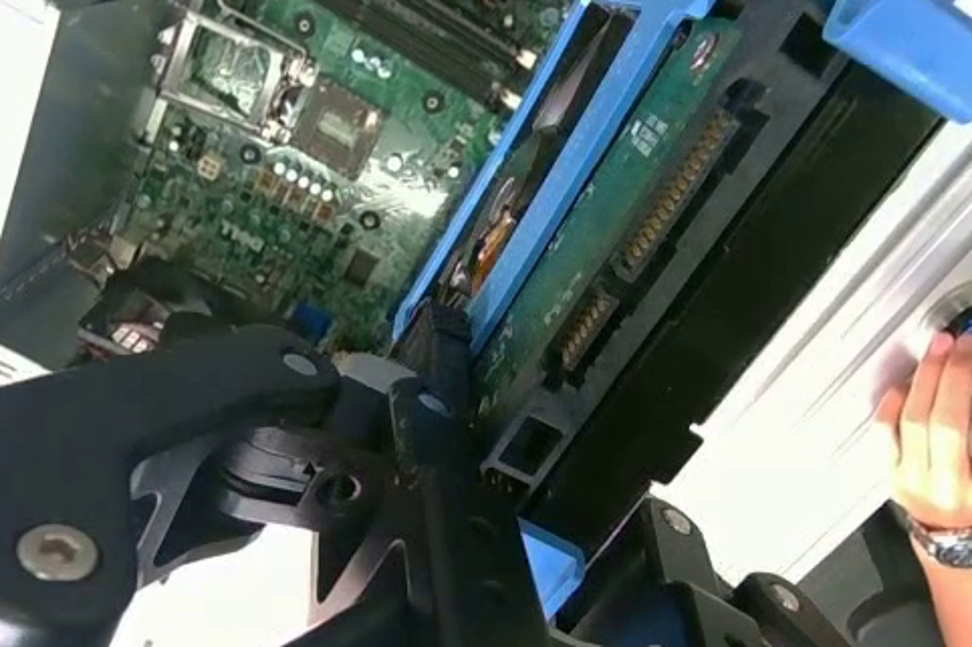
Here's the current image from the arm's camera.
Query: I'm about to grab the small square chip at (339, 127). How wide is it? Measure in m. Roughly is fine.
Result: approximately 0.04 metres
Query: From the camera, how far is the small square chip at (339, 127)? Measure in m. Roughly is fine.
Result: approximately 0.43 metres
